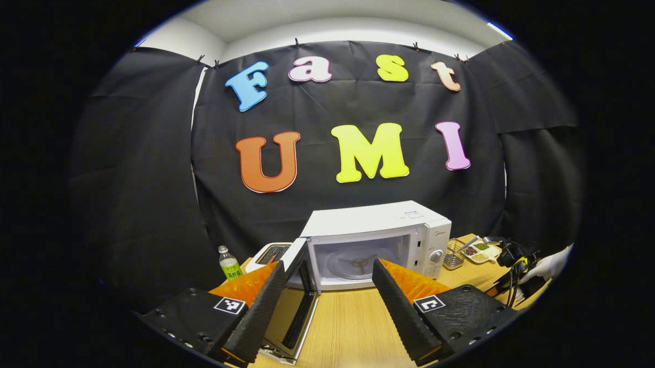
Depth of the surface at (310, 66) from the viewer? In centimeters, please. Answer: 70 centimeters.
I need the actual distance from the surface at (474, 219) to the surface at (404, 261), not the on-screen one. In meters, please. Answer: 0.65 meters.
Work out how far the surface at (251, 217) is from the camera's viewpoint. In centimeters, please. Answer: 71 centimeters.
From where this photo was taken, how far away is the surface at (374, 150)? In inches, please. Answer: 29 inches.
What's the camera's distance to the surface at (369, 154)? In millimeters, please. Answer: 739 millimeters.
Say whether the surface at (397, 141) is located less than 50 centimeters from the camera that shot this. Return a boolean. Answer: False
